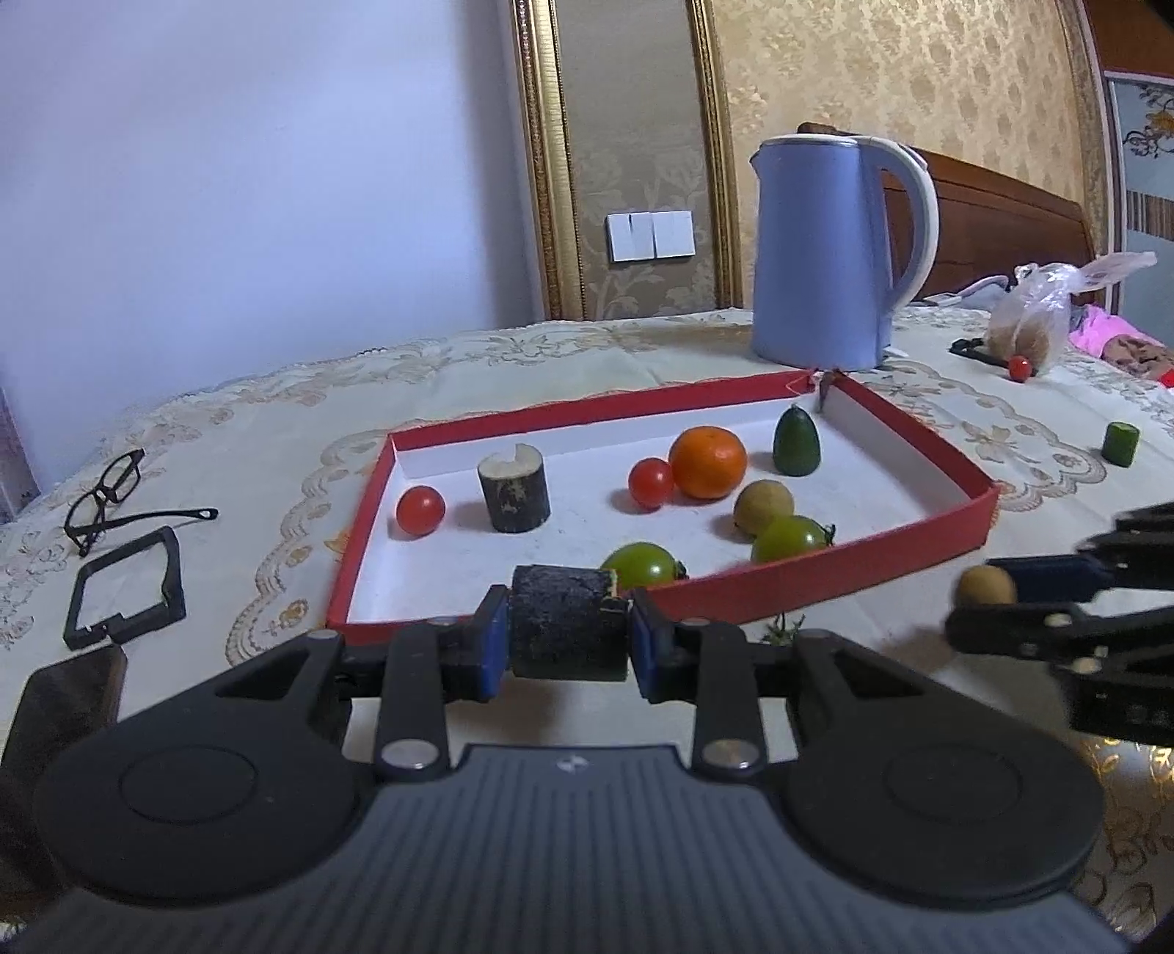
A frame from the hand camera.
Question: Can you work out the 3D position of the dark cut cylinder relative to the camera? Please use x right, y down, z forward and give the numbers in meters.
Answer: [-0.029, 0.015, 0.275]

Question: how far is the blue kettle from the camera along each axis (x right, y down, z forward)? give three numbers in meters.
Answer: [0.246, -0.198, 0.436]

